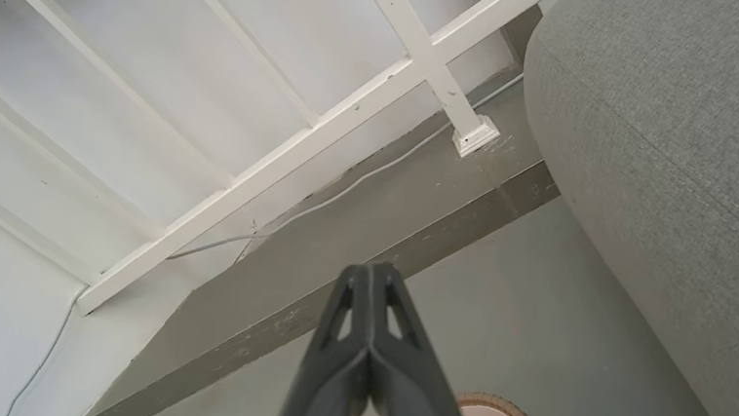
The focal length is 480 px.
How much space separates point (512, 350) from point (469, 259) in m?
0.178

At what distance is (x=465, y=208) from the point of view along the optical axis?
0.718 meters

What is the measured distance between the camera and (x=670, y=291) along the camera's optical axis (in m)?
0.258

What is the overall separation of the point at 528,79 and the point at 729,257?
274mm

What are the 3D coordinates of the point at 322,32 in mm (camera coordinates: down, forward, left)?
(-340, 943, 92)

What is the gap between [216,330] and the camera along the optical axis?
35.21 inches

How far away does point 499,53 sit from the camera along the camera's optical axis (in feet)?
3.122

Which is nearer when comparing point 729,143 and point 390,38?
point 729,143

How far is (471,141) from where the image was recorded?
0.799 meters

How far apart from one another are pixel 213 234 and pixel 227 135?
22.3 centimetres

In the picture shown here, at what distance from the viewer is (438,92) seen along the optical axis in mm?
756

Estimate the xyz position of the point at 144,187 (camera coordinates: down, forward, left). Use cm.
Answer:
(-4.5, 103.4, 49.7)

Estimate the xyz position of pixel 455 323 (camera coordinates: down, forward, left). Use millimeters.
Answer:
(163, 661, -121)

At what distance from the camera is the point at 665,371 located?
1.521 feet

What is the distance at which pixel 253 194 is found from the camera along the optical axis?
0.829 metres

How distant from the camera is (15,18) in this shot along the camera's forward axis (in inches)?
34.09

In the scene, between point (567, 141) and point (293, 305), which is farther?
point (293, 305)

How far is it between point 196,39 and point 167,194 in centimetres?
34.9

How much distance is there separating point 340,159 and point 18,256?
2.207ft

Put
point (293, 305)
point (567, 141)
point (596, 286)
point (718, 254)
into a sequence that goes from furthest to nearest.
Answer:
point (293, 305)
point (596, 286)
point (567, 141)
point (718, 254)

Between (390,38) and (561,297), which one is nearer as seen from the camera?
(561,297)

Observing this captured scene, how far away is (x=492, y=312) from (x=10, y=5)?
39.51 inches

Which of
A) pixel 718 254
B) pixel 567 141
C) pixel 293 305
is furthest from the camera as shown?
pixel 293 305
